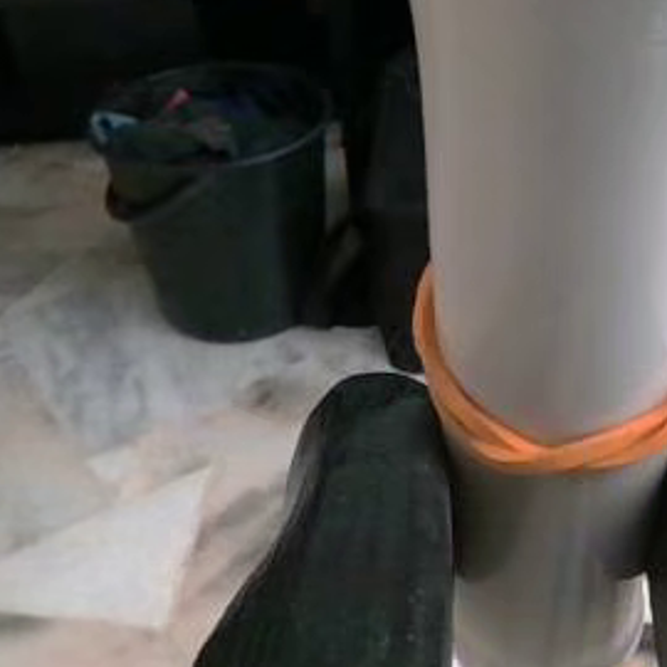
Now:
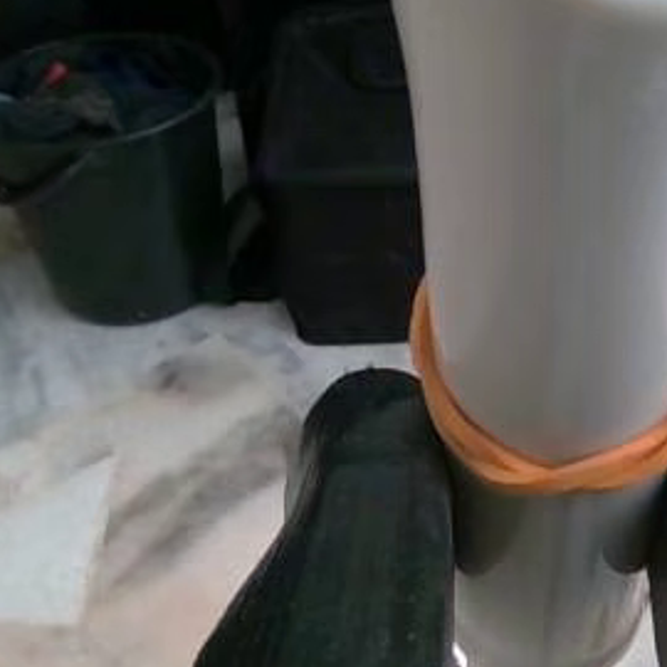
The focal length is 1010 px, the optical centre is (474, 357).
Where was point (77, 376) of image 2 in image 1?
[177, 388]
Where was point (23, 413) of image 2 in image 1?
[124, 421]
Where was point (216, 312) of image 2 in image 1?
[312, 335]
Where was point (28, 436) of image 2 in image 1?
[128, 442]
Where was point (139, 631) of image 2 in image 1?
hidden
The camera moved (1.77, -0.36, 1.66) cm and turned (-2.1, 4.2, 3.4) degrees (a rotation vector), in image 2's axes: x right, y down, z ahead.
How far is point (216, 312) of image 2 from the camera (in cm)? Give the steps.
In image 1: (312, 335)
Lens distortion: small
Without the rotation = (312, 335) rotated by (2.1, -4.2, -3.4) degrees = (233, 309)
Shift in x = 233 - 216 = 17 px
Pixels from centre = 233 - 474 = -241 px
Depth = (focal length * move right - pixels from centre * move ahead) / shift = (1010 * 1.77 - (-241) * 1.66) / 17 = (1787.7 - (-400.06)) / 17 = 2187.76 / 17 = 128.7 cm
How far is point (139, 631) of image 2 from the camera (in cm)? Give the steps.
In image 1: hidden, so can't triangulate
Estimated depth ~ 92.6 cm
